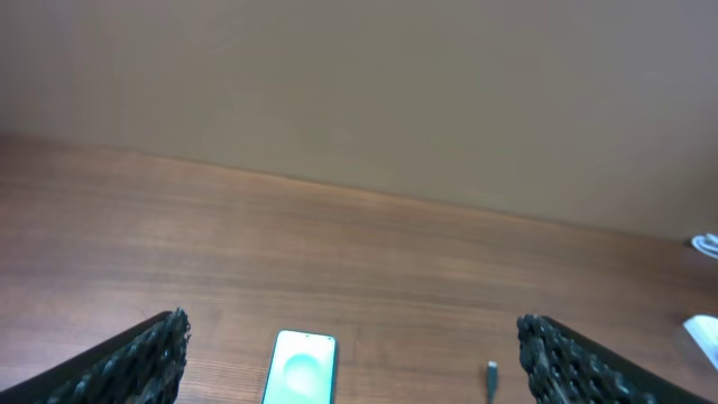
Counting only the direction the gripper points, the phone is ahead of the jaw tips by 19.1 centimeters.
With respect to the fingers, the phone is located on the left.
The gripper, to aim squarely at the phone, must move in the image down.
